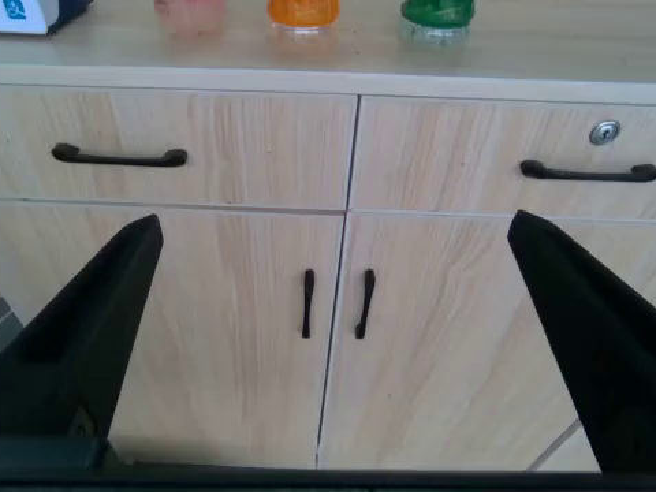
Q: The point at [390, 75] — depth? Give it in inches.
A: 14.5
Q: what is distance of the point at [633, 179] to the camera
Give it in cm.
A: 46.3
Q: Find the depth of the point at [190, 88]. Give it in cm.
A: 37.2
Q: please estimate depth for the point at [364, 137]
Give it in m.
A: 0.415
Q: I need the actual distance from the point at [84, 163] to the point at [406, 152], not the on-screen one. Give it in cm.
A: 31.5
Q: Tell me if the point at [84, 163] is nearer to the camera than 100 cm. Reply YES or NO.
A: YES.
